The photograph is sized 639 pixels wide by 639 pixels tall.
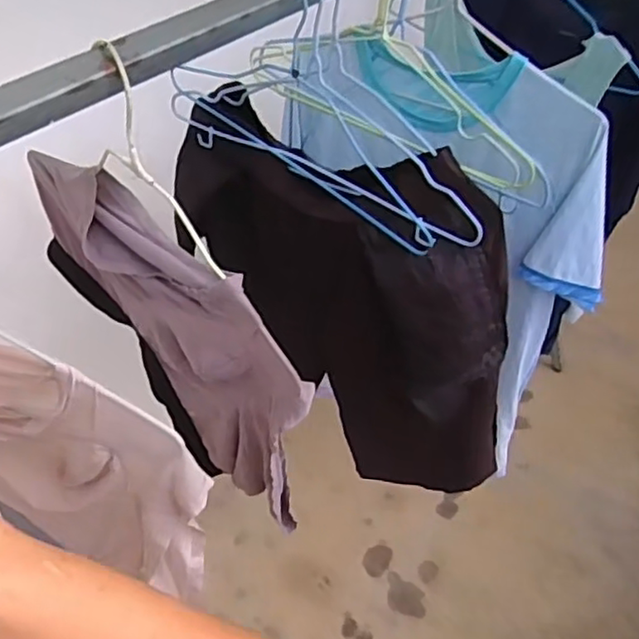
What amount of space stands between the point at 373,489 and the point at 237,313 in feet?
3.862

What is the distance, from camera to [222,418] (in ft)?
2.152

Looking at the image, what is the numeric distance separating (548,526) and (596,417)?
1.207 feet

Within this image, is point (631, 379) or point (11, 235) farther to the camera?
point (631, 379)

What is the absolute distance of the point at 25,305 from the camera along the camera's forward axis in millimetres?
993

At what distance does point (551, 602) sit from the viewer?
4.433 feet

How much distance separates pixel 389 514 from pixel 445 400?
85.0 centimetres

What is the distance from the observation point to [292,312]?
88.6cm

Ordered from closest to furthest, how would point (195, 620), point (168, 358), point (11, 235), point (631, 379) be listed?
point (195, 620)
point (168, 358)
point (11, 235)
point (631, 379)

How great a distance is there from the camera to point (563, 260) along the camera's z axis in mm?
838

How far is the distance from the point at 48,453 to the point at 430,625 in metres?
1.079

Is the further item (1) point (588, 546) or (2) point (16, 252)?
(1) point (588, 546)

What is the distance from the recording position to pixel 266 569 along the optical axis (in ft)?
4.660

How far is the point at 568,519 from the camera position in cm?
148.2

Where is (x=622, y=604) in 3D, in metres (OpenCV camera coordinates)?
(0.619, 0.583, 1.345)

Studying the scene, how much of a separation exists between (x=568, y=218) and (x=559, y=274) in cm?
7.9

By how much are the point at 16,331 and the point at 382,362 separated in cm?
59.8

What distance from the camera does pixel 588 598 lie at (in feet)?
4.434

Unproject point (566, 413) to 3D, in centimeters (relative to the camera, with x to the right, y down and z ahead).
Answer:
(64.5, 24.8, 171.9)

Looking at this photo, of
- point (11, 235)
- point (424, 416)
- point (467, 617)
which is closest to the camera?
point (424, 416)

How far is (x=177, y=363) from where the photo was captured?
0.653 meters

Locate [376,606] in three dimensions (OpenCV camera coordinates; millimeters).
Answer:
(120, 607, 1366)

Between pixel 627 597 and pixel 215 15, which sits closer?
pixel 215 15
